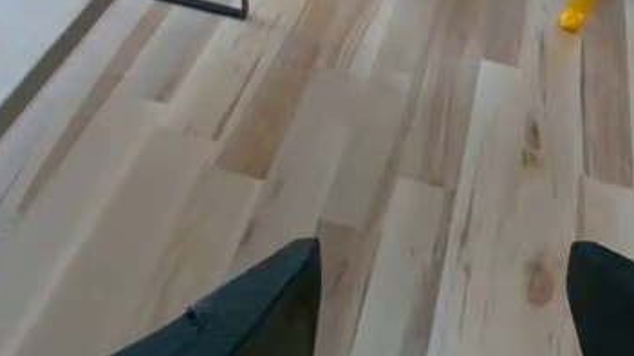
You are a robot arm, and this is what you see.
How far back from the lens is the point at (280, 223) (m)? Depth: 0.396 m.
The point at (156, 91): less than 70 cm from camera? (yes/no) Yes
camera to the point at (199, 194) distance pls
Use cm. I'd say 40.9 cm.
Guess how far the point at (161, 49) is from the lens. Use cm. It's roughly 48.8 cm from the lens.
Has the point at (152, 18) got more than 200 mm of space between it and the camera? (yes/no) Yes
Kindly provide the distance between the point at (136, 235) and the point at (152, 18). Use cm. approx 20.8 cm
